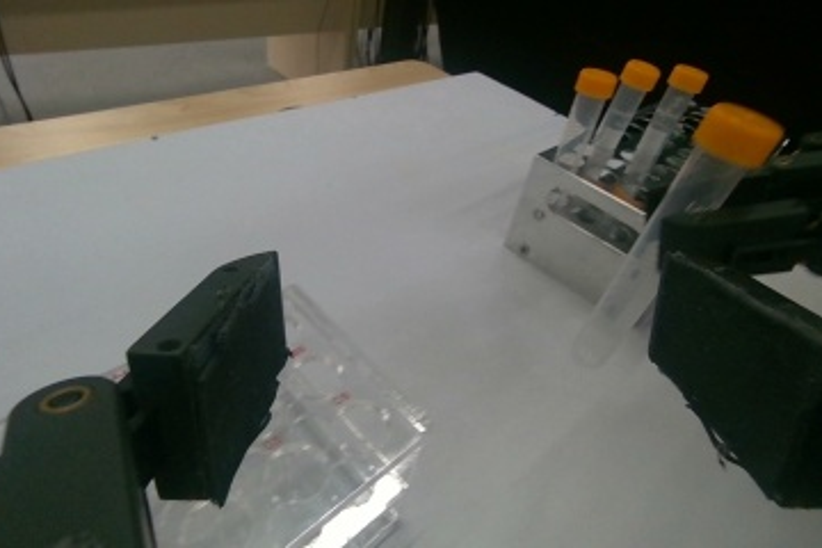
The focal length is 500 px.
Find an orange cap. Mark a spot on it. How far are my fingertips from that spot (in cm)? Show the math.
Where the fingertips would meet: at (461, 282), depth: about 11.2 cm
Orange cap: at (738, 133), depth: about 14.0 cm
Forward = object depth - fingertip depth = 14.0 - 11.2 = 2.8 cm
Right of the fingertips: about 8.2 cm
Down from the fingertips: about -4.2 cm
Total distance = sqrt(forward^2 + right^2 + down^2) = sqrt(2.8^2 + 8.2^2 + (-4.2)^2) = 9.6 cm
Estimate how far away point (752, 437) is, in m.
0.07
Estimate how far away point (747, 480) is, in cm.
24.4
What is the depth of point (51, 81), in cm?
183.3
